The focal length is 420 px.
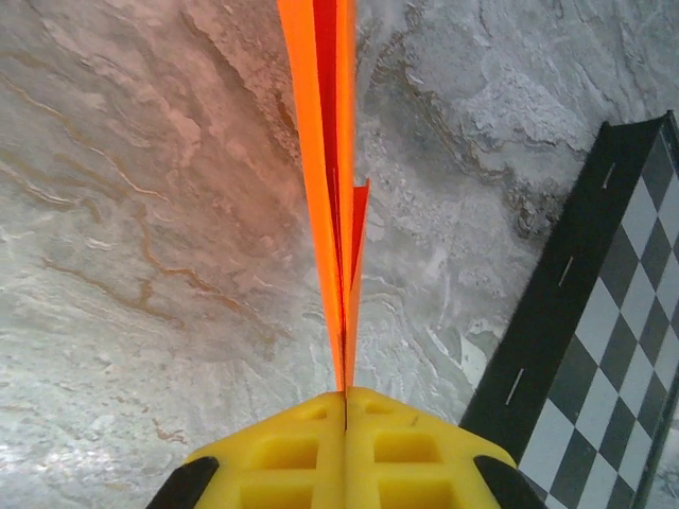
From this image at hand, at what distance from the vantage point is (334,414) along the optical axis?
0.079 m

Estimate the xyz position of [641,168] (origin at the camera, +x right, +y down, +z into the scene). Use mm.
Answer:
(194, -56, 264)

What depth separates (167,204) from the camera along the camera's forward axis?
0.143m

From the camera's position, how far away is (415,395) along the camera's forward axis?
219 mm

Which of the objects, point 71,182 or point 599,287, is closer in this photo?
point 71,182

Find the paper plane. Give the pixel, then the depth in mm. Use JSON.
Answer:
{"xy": [324, 159], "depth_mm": 77}

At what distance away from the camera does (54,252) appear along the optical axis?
125mm

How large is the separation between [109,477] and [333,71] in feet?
0.483

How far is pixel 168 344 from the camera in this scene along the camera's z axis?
0.146m

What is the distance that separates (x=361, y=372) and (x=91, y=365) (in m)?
0.112

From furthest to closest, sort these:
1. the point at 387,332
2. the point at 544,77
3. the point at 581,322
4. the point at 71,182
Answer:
1. the point at 544,77
2. the point at 581,322
3. the point at 387,332
4. the point at 71,182

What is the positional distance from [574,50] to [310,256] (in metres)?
0.250

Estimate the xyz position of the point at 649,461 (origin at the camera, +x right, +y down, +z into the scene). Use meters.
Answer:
(0.228, 0.153, 0.303)

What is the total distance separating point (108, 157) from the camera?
0.431 feet

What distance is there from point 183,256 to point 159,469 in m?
0.077

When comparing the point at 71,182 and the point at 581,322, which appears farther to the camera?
the point at 581,322

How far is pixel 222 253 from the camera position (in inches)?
6.09

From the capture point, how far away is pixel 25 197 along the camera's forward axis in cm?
12.0
